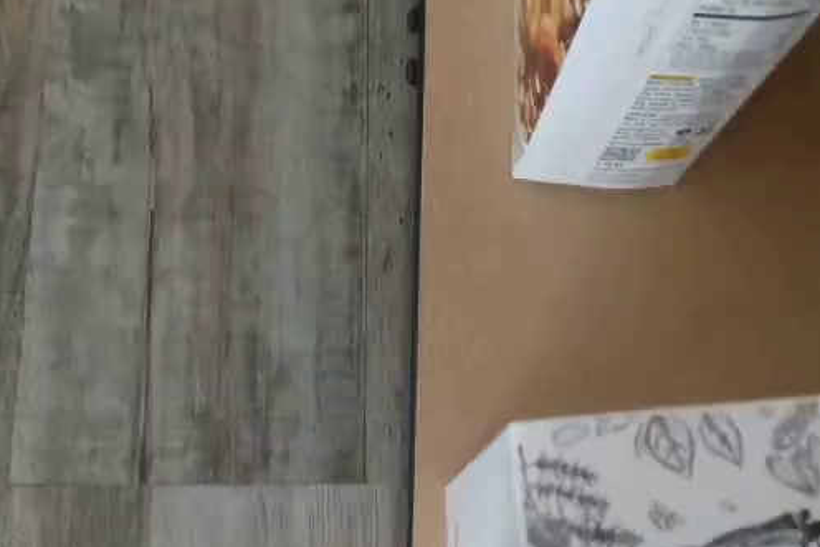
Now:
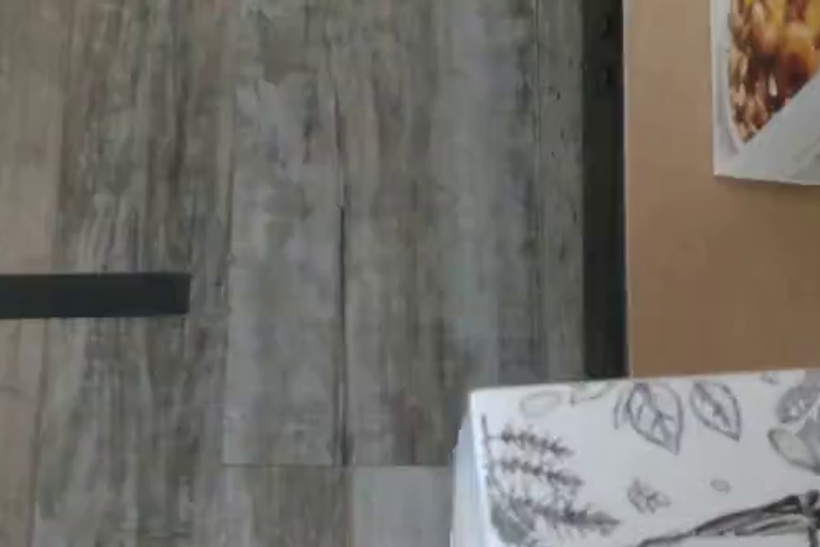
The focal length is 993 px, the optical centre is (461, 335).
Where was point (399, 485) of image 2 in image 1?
[201, 504]
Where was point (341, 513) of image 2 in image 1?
[136, 535]
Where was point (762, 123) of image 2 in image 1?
[535, 122]
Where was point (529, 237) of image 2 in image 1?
[353, 242]
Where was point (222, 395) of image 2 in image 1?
[13, 410]
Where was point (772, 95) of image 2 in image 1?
[538, 92]
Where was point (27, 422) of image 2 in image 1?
out of view
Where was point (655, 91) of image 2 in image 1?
[455, 90]
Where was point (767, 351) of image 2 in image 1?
[562, 363]
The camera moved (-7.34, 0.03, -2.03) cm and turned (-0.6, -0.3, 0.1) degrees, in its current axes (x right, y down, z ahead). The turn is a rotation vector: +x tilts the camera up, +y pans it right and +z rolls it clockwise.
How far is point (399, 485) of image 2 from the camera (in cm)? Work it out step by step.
Match in image 1: (201, 504)
Lens distortion: small
Corrected for the turn = (201, 504) rotated by (0.6, 0.3, -0.1) degrees = (207, 494)
Shift in x = 207 - 399 = -192 px
Pixels from centre = 207 - 461 = -254 px
Depth = (focal length * move right - pixels from centre * move ahead) / shift = (993 * (-7.34) - (-254) * (-2.03)) / (-192) = (-7288.62 - 515.62) / (-192) = -7804.24 / (-192) = 40.6 cm
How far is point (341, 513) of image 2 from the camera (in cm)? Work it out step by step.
Match in image 1: (136, 535)
Lens distortion: small
Corrected for the turn = (136, 535) rotated by (0.6, 0.3, -0.1) degrees = (143, 524)
Shift in x = 143 - 341 = -198 px
Pixels from centre = 143 - 461 = -318 px
Depth = (focal length * move right - pixels from centre * move ahead) / shift = (993 * (-7.34) - (-318) * (-2.03)) / (-198) = (-7288.62 - 645.54) / (-198) = -7934.16 / (-198) = 40.1 cm
